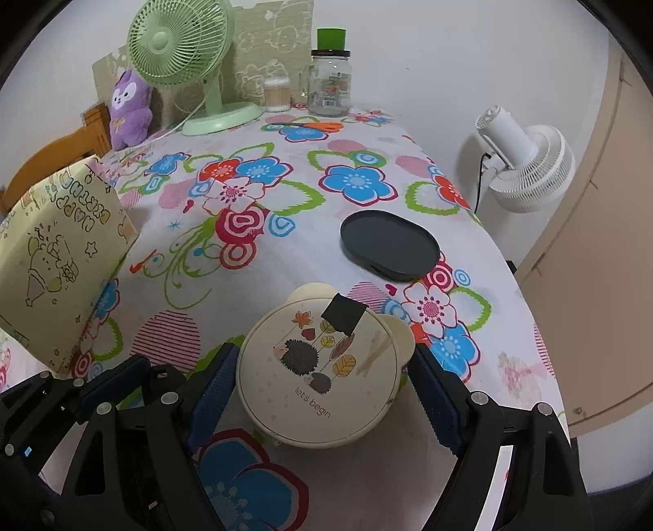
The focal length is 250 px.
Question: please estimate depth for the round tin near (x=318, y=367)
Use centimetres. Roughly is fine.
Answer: 10

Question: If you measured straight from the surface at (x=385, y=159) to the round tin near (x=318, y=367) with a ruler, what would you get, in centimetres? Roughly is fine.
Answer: 28

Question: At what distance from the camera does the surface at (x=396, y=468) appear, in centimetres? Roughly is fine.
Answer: 10

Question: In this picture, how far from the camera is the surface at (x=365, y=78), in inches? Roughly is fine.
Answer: 18

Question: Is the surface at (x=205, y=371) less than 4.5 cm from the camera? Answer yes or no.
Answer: no

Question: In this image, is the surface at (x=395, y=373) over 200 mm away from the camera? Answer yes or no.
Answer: no

